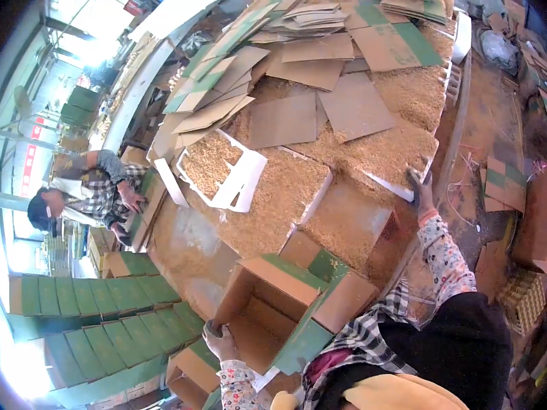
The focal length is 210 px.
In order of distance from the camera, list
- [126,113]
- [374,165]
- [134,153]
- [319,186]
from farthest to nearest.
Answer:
[134,153] > [126,113] > [319,186] > [374,165]

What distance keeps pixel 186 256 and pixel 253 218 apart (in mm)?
446

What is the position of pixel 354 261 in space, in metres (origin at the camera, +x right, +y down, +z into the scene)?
(0.231, 0.162, 0.558)

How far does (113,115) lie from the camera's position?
5.491 ft

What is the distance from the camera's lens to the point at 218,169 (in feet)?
1.796

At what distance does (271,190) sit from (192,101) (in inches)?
16.96

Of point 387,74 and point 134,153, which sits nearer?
point 387,74

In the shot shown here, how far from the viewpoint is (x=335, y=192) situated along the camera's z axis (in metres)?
0.626

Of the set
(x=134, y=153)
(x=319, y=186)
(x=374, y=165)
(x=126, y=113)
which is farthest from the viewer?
(x=134, y=153)

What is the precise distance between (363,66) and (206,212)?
0.762m

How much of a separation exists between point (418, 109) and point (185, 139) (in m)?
0.686

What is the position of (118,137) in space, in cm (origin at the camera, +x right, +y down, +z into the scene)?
(-174.0, -75.4, 177.9)

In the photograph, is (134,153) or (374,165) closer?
(374,165)

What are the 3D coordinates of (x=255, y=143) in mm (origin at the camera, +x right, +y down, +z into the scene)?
(-61, -201, 669)

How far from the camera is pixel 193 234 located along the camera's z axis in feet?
2.829

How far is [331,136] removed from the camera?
564 mm

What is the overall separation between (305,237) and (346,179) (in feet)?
0.717

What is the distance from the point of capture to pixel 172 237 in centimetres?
91.5

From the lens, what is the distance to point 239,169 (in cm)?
55.6

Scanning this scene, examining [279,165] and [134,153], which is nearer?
[279,165]

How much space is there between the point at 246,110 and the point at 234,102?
0.431 ft

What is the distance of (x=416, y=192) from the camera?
41.6 centimetres

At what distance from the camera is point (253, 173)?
603mm
